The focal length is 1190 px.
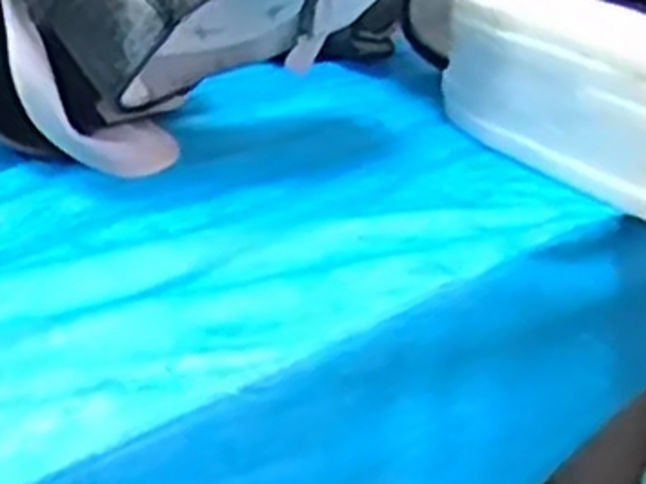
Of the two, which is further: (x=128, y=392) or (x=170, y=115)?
(x=170, y=115)

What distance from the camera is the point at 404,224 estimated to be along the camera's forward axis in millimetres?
747

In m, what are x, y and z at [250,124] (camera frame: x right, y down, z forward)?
(-0.059, -0.094, 0.947)

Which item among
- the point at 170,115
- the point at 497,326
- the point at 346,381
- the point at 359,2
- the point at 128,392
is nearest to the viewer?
the point at 128,392

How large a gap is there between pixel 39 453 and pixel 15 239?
22.7 centimetres

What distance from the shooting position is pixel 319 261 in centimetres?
68.3

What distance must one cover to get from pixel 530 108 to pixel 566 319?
0.511ft

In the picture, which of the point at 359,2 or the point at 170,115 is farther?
the point at 170,115

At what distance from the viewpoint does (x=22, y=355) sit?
56.5 centimetres

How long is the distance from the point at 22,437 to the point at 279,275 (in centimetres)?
19.9

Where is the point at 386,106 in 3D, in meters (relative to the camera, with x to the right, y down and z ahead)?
(0.052, -0.114, 0.999)

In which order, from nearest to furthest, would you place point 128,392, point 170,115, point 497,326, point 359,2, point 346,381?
1. point 128,392
2. point 346,381
3. point 497,326
4. point 359,2
5. point 170,115

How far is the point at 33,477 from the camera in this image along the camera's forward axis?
1.607 feet

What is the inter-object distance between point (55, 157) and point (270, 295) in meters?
0.223

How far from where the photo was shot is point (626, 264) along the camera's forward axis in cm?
84.0

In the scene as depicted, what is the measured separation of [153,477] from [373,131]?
1.532ft

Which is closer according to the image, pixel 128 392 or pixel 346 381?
pixel 128 392

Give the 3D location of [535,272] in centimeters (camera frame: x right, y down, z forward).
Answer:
(13.0, 1.8, 75.0)

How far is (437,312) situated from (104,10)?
26.4 centimetres

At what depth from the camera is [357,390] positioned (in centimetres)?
62.0

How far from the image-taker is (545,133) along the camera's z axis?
857 mm

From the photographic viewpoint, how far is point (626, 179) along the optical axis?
2.656 ft

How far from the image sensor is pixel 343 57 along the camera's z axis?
106.6 centimetres
